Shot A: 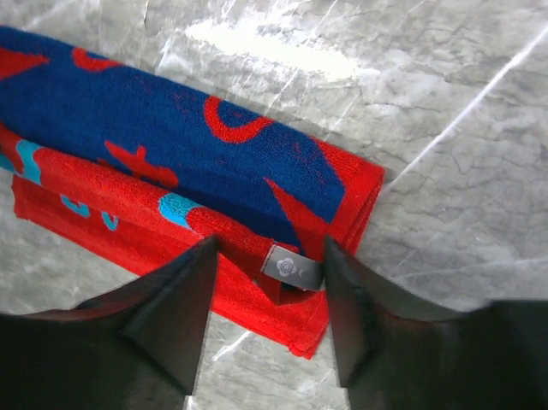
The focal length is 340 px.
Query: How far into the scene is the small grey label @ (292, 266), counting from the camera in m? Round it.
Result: About 0.13 m
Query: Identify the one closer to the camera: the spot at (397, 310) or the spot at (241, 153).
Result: The spot at (397, 310)
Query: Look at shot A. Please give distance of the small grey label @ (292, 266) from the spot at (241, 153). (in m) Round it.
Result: About 0.07 m
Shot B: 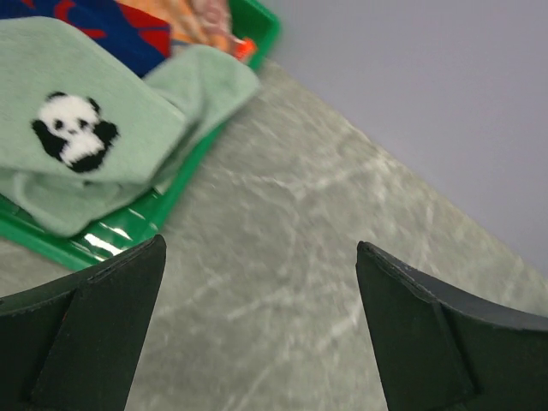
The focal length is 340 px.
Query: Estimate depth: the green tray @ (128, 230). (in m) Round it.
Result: About 0.35 m
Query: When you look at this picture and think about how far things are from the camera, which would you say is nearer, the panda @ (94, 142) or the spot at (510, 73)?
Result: The panda @ (94, 142)
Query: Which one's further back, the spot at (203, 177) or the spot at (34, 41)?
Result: The spot at (203, 177)
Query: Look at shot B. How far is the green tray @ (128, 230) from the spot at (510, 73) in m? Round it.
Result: About 0.44 m
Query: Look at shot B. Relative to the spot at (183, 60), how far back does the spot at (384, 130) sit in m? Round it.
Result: About 0.17 m
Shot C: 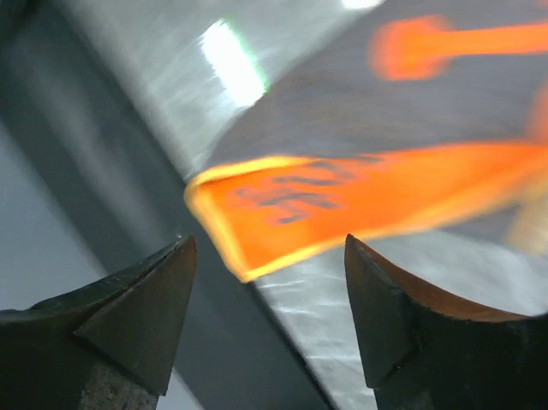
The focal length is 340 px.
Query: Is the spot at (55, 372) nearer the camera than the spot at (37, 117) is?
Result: Yep
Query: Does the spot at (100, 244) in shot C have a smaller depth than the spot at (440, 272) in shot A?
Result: Nope
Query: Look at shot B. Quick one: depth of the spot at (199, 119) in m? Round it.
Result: About 0.34 m
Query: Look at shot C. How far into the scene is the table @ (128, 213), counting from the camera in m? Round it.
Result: About 0.28 m
